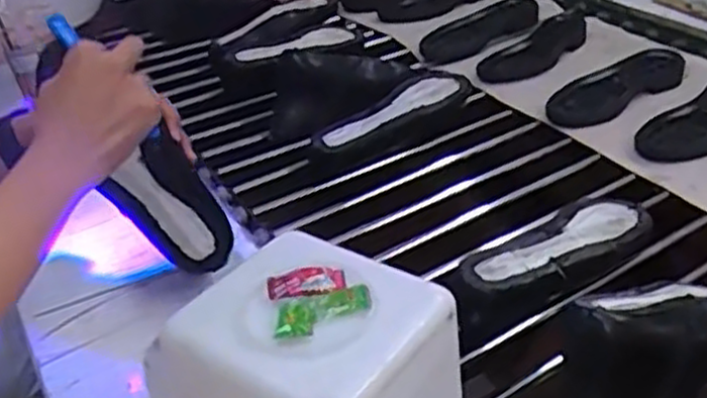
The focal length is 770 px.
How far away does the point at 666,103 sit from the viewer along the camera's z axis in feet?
3.547

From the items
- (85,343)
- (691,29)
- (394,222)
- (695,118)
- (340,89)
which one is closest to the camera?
(85,343)

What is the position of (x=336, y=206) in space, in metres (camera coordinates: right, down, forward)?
(-0.020, 0.009, 0.981)

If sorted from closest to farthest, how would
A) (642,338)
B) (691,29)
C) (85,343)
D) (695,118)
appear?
1. (642,338)
2. (85,343)
3. (695,118)
4. (691,29)

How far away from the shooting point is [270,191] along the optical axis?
3.337 ft

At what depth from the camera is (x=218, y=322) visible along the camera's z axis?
19.60 inches

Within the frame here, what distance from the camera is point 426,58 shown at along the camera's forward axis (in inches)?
52.74

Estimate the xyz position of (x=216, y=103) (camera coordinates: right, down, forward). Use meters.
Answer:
(-0.215, -0.151, 1.227)

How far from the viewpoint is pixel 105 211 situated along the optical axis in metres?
0.885

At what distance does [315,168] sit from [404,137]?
0.130 meters

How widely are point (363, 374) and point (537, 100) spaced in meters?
0.806

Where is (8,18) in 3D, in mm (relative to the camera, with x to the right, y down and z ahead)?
(-482, -254, 1104)

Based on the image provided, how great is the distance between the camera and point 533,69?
1.233 m

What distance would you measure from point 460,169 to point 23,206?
60.6 cm

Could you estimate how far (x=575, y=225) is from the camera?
0.758 m

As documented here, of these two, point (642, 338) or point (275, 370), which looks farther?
point (642, 338)

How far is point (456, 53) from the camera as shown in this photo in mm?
1349

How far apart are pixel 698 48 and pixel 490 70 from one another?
36.6 centimetres

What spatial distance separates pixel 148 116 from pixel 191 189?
7.15 inches

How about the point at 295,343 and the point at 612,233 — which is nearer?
the point at 295,343

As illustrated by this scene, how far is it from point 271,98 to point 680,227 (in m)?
0.642

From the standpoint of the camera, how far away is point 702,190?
0.908m
